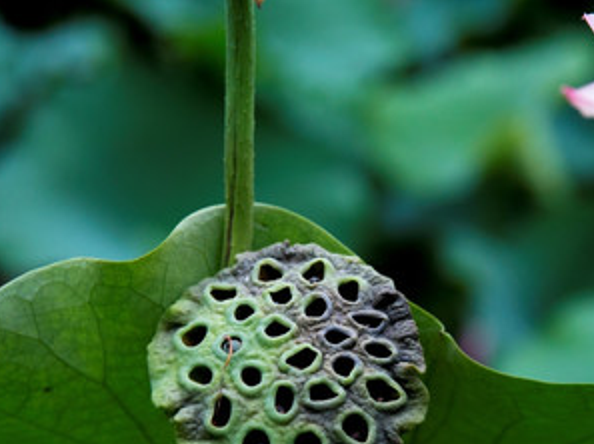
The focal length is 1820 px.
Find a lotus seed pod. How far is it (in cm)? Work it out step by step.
Location: (289, 375)
Edge pixels: (157, 405), (421, 345)
Span in the image = sqrt((421 - 157)^2 + (405 - 345)^2) = 271 px
Physical span: about 9.5 cm
Distance = focal length * physical span / span in the image = 1820 * 9.5 / 271 = 63.8 cm
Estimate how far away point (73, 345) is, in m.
0.720
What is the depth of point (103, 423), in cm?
74.6
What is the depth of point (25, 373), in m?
0.721
